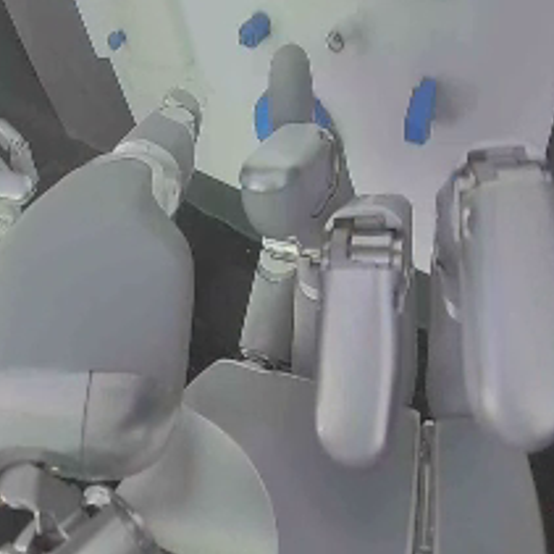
Between the point at (32, 98) and the point at (103, 143), the object deeper in the scene is the point at (32, 98).
The distance separating the point at (421, 164) and the point at (103, 143) is roughly 0.498 m.
The direct distance between the point at (32, 98) and the point at (484, 74) works out to 1.343 m.
The camera is separated from the point at (355, 171) by 0.225 m.
Of the two, the point at (80, 82) and the point at (484, 74), the one nearest the camera is the point at (484, 74).
